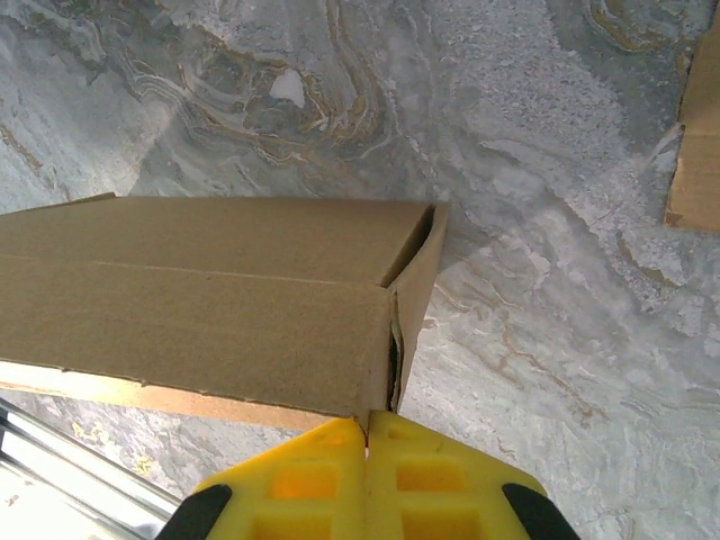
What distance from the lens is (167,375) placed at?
8.2 centimetres

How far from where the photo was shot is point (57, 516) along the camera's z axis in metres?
0.349

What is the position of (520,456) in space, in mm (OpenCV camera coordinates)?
(90, 106, 249)

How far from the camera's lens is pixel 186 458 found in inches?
12.11

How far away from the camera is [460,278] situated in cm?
23.9

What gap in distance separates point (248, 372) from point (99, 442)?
31.8cm

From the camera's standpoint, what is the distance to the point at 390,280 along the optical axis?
0.401 feet

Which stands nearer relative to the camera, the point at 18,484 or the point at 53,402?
the point at 53,402

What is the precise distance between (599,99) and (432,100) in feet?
0.260

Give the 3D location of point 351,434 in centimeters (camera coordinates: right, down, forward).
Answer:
(-0.2, 3.0, 7.9)

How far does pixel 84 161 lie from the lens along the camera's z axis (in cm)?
28.4

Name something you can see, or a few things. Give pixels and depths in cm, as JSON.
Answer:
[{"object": "box", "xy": [225, 304], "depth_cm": 10.2}]

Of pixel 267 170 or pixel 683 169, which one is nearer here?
pixel 683 169

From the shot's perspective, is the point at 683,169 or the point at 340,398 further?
the point at 683,169

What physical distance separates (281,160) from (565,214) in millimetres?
155

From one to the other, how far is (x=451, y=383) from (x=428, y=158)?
0.126m

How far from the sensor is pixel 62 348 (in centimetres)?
8.9

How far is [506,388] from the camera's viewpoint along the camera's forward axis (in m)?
0.244
